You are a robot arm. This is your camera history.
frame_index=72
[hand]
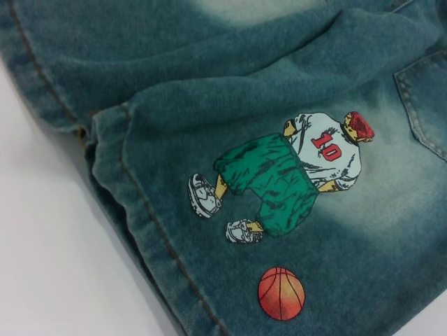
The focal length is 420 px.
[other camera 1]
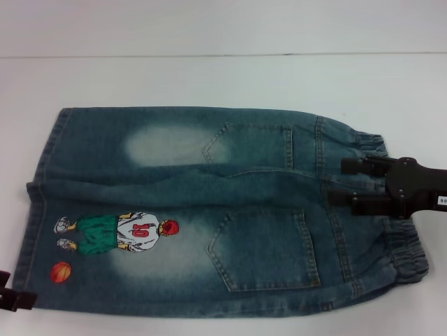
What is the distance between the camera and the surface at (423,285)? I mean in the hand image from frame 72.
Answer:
Approx. 0.268m
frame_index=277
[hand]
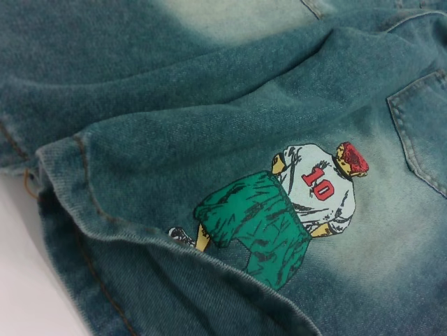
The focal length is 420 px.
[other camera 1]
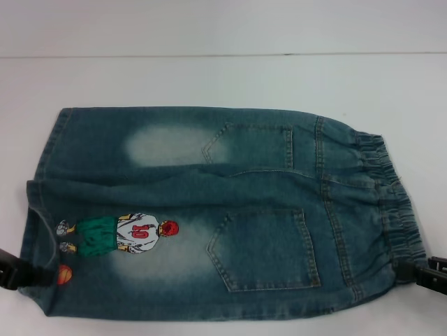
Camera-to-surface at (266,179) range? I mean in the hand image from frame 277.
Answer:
Approx. 0.233m
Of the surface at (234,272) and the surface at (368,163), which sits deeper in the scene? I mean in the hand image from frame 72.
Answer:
The surface at (368,163)
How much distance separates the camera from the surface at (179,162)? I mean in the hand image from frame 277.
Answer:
Approx. 0.202m
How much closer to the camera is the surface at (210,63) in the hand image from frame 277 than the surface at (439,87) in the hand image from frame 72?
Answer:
0.141m
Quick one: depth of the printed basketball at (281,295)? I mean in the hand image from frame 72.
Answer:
Approx. 0.223m
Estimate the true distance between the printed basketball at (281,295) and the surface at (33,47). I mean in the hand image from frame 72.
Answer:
Approx. 0.183m
